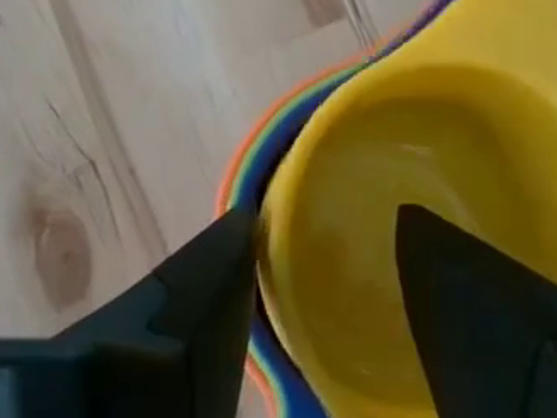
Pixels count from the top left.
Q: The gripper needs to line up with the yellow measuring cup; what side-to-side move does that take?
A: 2.8 centimeters right
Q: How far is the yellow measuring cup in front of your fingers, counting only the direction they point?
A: Approximately 1.1 centimeters
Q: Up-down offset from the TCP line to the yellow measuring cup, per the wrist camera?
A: 1.8 centimeters up
